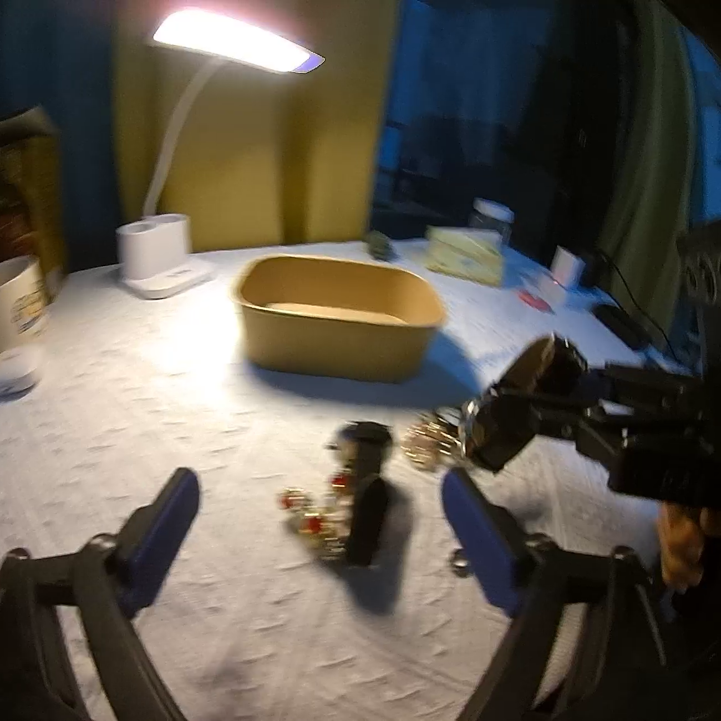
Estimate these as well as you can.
### Poking the white desk lamp so it moves away from the image's vertical centre line: right or left side?
right

### Would a gripper entering from the right border of the photo reach the white desk lamp sooner than one entering from the left border?
no

